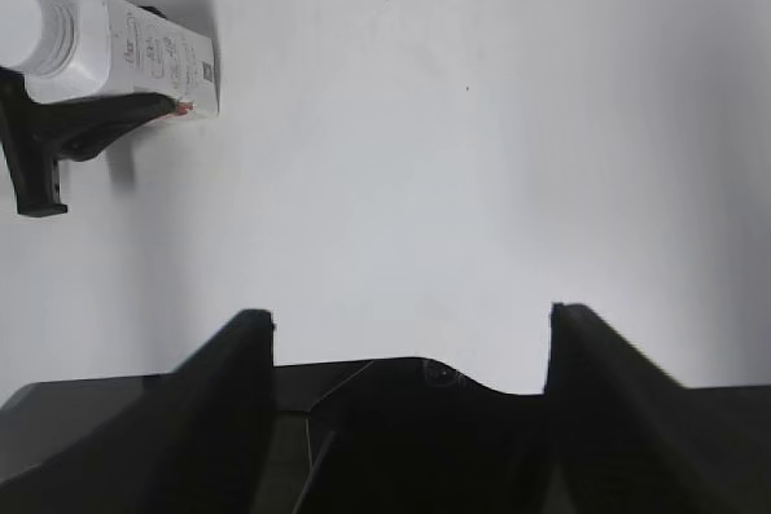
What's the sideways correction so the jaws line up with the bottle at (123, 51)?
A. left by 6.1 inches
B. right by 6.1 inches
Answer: A.
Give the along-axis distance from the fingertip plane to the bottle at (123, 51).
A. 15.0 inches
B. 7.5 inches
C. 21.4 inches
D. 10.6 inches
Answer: D.
